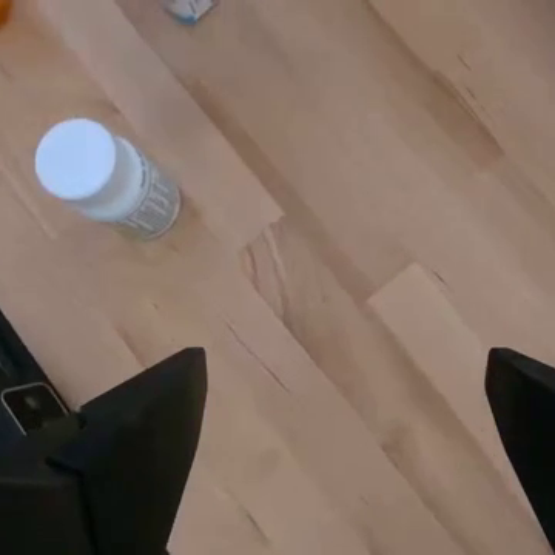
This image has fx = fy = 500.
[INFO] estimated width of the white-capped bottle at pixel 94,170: 4.6 cm
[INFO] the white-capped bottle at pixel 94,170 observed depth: 25.2 cm
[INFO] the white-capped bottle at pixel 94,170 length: 9.5 cm
